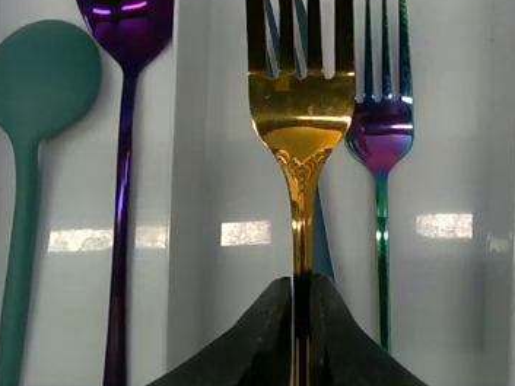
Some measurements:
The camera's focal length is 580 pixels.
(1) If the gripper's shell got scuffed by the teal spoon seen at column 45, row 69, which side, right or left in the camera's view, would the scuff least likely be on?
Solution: right
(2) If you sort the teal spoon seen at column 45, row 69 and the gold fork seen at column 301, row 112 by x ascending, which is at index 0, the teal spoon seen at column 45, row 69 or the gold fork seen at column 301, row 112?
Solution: the teal spoon
